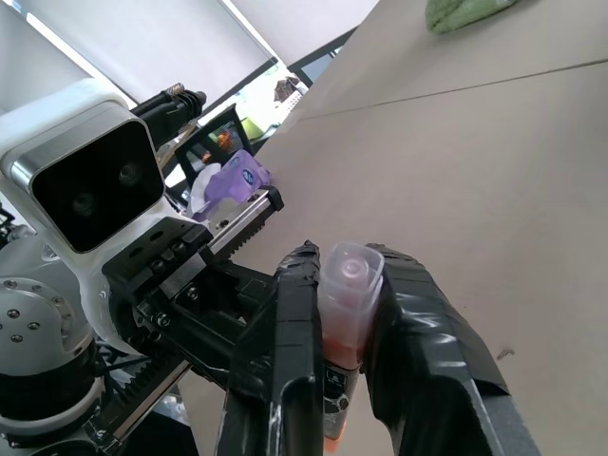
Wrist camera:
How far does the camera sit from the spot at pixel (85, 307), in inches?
Roughly 5.9 inches.
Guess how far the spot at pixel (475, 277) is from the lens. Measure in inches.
Roughly 8.1 inches.
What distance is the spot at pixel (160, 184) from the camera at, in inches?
Roughly 6.0 inches.
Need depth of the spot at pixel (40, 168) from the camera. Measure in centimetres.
Roughly 10.9 centimetres.
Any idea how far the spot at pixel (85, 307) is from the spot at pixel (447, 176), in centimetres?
Roughly 24.1 centimetres.
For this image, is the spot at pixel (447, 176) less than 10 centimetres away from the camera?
Nope.
